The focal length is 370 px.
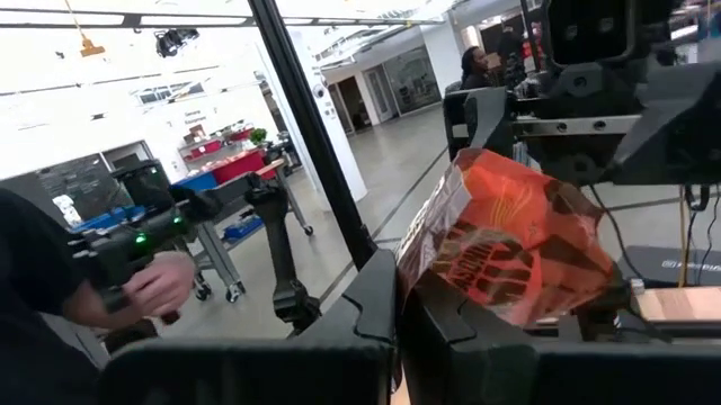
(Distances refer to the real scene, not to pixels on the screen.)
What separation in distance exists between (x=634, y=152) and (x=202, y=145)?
5.420m

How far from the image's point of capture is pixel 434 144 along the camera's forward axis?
5.430 metres

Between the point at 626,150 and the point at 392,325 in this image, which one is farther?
the point at 626,150

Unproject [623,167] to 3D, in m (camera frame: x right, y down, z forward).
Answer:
(0.112, -0.016, 0.155)

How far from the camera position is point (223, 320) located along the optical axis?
3.048m

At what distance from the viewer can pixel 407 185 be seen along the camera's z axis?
4.488 meters

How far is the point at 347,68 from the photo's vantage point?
555.8cm

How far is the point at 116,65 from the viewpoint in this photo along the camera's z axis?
4161 mm

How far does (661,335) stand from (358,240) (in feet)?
1.623

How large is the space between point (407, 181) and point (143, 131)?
3.434 meters

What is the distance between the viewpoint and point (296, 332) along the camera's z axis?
0.874 meters

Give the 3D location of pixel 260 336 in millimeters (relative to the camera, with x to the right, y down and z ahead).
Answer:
(-726, 968, 2651)

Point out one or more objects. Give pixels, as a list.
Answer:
- packet (513,243)

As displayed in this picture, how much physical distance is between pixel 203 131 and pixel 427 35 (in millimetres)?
3536

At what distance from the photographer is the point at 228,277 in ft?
10.956

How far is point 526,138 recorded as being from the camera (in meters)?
0.253

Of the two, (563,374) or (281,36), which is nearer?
(563,374)

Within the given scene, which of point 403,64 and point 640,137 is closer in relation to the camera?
point 640,137
